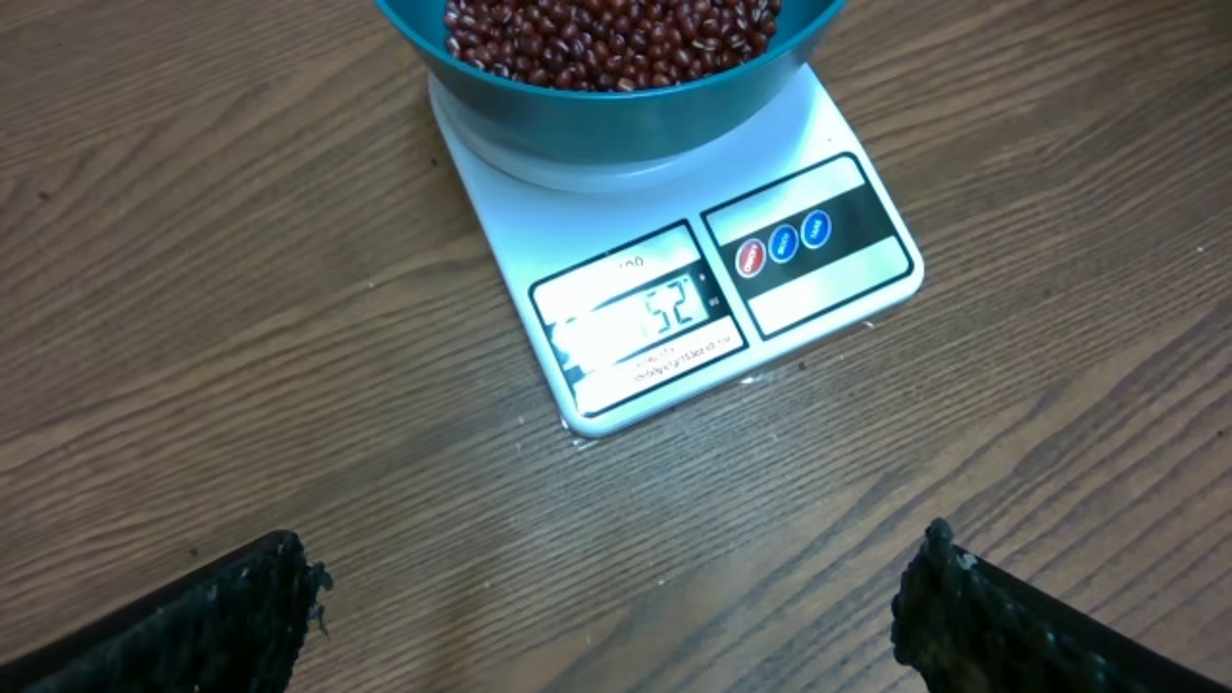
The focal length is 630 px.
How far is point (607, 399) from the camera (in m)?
0.229
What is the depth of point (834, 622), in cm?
22.1
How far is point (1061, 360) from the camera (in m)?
0.246
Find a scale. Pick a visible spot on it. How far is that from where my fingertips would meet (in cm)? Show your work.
Where the fingertips would meet: pixel (612, 569), depth ≈ 9.5 cm
Scale: pixel (690, 260), depth ≈ 24.0 cm
Ahead = object depth − fingertip depth = 24.0 − 9.5 = 14.5 cm
Right of the fingertips ≈ 2.8 cm
Down from the fingertips ≈ -6.7 cm
Total distance = √(ahead² + right² + down²) = √(14.5² + 2.8² + (-6.7)²) = 16.2 cm
